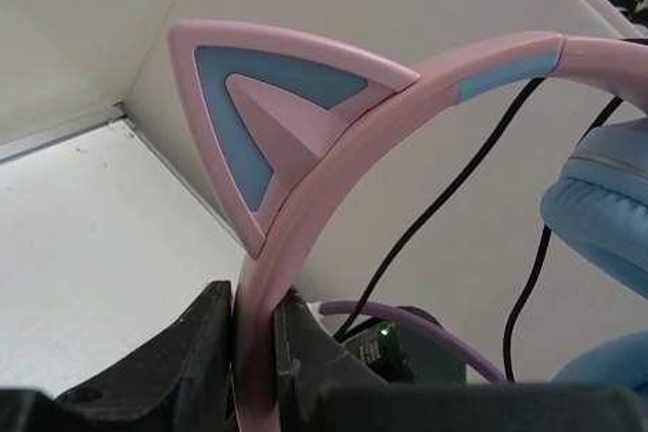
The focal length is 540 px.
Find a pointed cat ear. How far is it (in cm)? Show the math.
Position in the image: (269, 94)
Endpoints: (178, 23), (323, 154)
Size in the image = √((323 - 178)² + (154 - 23)²) = 195 px
Real size ≈ 3.9 cm
Distance = focal length × real size / size in the image = 540 × 3.9 / 195 = 10.8 cm
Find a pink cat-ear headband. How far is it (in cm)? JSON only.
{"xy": [294, 112], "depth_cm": 11.4}
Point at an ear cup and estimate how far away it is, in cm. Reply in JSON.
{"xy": [634, 202], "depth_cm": 12.9}
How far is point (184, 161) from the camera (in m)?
0.921
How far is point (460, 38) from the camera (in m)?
0.629
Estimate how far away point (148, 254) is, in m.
0.756
